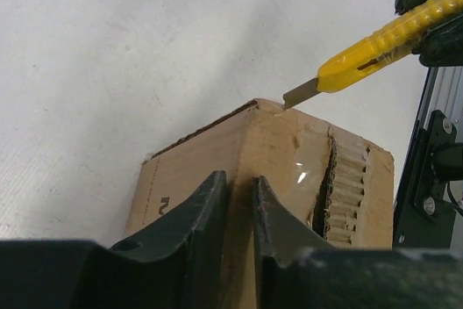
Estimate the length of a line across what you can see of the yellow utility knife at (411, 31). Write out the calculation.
Actual size: about 1.1 cm
Edge pixels: (402, 16), (418, 42)
Apparent size = sqrt((418 - 402)^2 + (42 - 16)^2) = 31 px
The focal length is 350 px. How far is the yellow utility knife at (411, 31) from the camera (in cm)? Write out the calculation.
Depth = focal length * actual size / apparent size = 350 * 1.1 / 31 = 12.4 cm
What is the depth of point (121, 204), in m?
0.32
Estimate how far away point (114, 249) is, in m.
0.07
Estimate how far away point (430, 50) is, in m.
0.12
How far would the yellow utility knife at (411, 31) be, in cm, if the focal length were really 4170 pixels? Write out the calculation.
Depth = focal length * actual size / apparent size = 4170 * 1.1 / 31 = 148.0 cm
